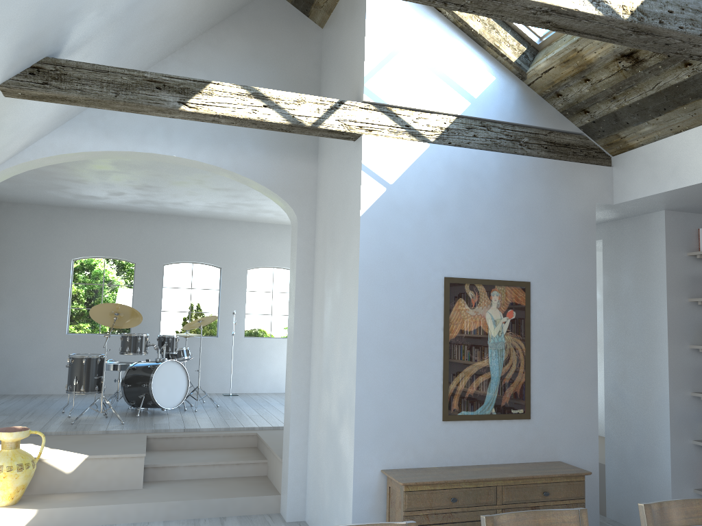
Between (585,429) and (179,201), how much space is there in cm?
640

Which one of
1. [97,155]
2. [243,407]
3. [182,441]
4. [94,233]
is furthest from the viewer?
[94,233]

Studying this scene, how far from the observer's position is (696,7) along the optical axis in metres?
2.86

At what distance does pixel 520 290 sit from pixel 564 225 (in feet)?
2.21

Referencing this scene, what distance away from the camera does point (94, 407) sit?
811 cm

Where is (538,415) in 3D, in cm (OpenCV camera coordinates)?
(144, 117, 465)

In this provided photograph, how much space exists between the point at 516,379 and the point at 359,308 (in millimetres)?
1367

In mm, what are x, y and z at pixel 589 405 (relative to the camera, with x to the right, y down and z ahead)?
(1887, 1124, 4803)

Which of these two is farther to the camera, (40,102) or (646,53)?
(40,102)

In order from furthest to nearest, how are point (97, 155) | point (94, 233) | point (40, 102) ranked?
point (94, 233)
point (97, 155)
point (40, 102)

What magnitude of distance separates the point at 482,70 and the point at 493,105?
0.28m

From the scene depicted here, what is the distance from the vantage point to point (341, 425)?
4486 millimetres

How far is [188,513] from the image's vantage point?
5252 millimetres

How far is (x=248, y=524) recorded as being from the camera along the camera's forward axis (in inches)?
203

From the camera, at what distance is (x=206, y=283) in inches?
408

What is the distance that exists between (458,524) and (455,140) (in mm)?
2745

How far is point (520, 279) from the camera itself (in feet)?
15.5

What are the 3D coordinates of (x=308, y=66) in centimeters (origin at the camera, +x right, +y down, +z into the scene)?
(-40, -184, 567)

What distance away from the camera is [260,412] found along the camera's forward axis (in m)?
8.12

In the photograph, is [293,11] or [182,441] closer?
[293,11]

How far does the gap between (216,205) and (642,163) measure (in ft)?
20.3

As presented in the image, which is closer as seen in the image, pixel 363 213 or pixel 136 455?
pixel 363 213

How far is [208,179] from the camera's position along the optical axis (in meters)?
7.52
